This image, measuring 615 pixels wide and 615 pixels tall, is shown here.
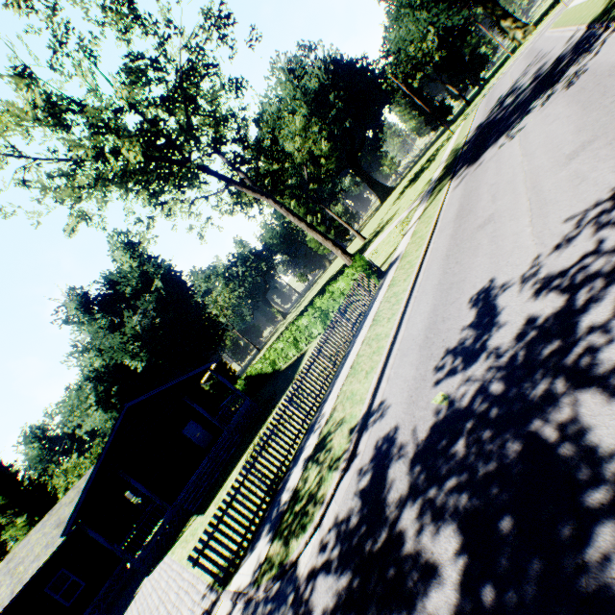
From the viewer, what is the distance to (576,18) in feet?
74.7

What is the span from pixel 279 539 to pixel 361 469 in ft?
8.78

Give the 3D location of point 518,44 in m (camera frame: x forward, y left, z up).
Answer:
(53.19, -36.48, 45.46)

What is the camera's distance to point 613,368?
3.56 meters

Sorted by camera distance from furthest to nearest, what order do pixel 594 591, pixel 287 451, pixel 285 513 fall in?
pixel 287 451 → pixel 285 513 → pixel 594 591

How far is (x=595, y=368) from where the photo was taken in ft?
12.3

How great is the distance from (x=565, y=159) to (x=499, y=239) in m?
2.85

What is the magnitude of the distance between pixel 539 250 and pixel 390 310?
18.7 ft

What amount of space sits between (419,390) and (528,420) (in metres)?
2.66

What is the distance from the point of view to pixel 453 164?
23.8 meters

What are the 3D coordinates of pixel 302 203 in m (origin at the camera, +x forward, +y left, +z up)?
(72.50, 1.25, 24.58)

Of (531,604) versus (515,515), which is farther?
(515,515)

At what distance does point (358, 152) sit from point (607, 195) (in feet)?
245

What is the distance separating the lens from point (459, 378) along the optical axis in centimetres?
575

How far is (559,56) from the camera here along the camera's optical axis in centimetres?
1883

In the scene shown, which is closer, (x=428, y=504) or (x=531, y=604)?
(x=531, y=604)

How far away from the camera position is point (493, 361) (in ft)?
17.4

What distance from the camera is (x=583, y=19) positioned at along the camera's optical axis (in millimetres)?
19875

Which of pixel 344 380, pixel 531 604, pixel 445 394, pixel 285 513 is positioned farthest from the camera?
pixel 344 380

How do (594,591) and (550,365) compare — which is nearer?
(594,591)

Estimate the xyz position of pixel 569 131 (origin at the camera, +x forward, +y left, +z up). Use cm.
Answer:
(945, -804, 542)

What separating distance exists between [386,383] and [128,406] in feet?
52.7

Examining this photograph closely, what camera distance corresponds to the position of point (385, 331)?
34.8 feet
